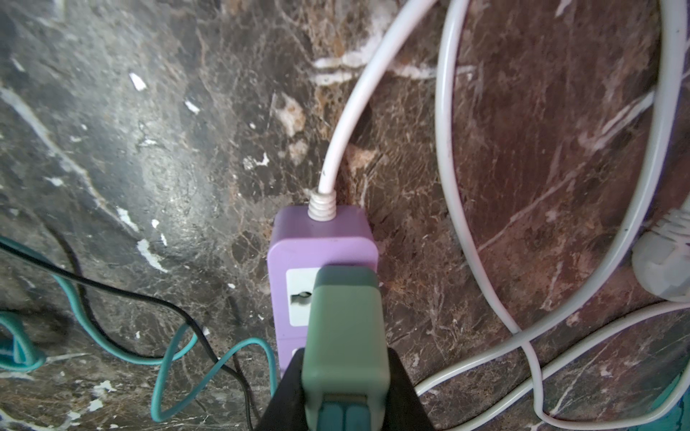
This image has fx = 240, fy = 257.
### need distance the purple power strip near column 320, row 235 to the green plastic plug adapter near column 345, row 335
0.040 m

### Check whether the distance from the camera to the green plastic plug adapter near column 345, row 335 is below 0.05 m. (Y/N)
N

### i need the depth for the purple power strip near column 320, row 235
0.102 m

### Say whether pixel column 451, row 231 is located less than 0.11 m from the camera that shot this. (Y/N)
N

